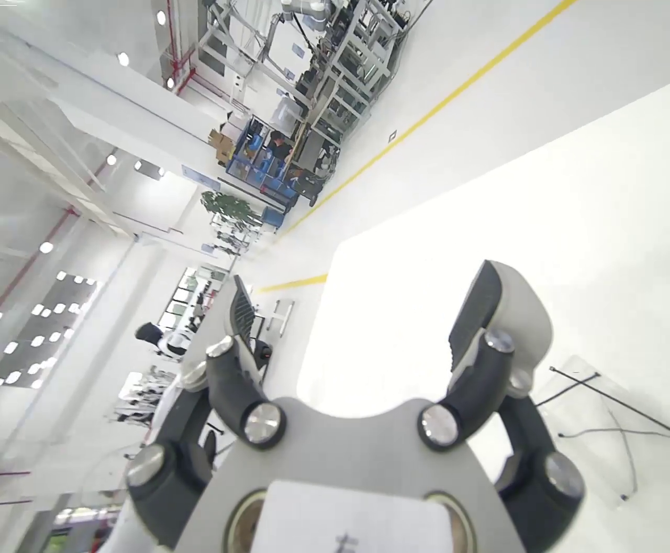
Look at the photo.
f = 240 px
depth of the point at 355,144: 3.7 m
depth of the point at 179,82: 5.3 m
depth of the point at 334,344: 0.7 m
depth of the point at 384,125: 3.0 m
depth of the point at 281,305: 3.4 m
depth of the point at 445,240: 0.5 m
